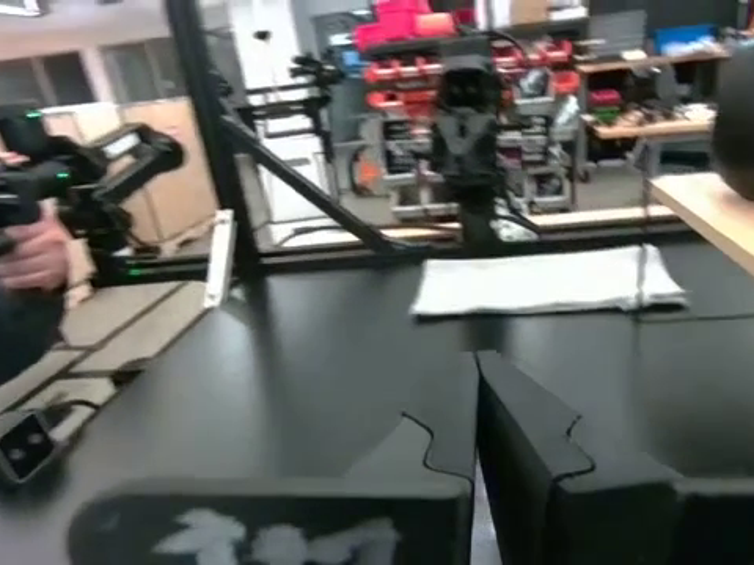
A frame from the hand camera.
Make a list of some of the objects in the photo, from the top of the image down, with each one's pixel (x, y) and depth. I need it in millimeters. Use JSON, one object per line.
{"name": "red storage bin", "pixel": [566, 82], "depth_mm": 2149}
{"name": "red storage bin", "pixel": [599, 98], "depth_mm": 2511}
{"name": "wooden desk", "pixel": [674, 127], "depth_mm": 2163}
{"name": "white folded cloth", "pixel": [627, 278], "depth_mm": 596}

